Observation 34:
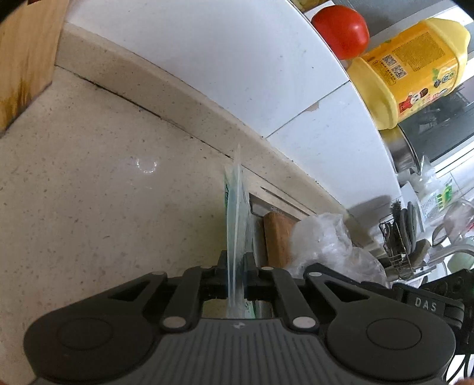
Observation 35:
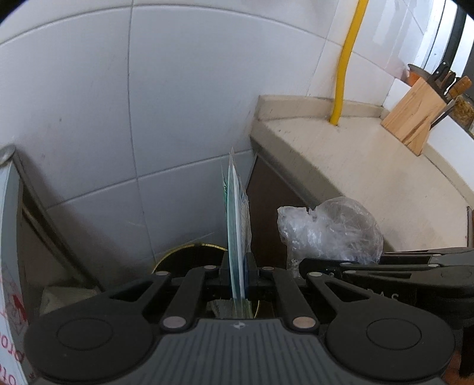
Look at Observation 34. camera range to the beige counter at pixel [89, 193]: 125 mm
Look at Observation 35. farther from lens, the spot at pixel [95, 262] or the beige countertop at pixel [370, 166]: the spot at pixel [95, 262]
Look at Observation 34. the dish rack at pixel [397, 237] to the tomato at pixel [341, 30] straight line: 371 mm
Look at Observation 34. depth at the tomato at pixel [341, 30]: 155 mm
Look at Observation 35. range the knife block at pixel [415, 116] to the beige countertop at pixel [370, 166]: 346 mm
